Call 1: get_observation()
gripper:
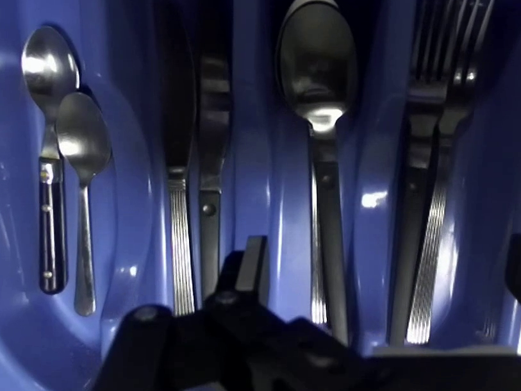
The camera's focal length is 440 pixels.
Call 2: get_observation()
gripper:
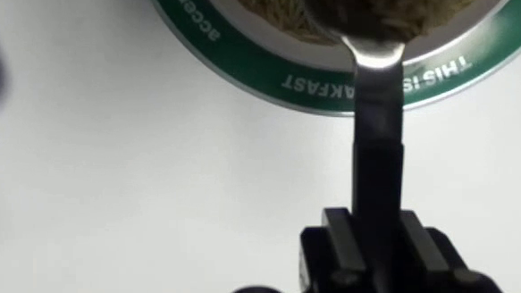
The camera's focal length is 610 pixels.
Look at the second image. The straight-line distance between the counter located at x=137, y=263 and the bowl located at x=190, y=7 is 160 mm.
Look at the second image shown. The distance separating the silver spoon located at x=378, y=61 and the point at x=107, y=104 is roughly 172 mm.
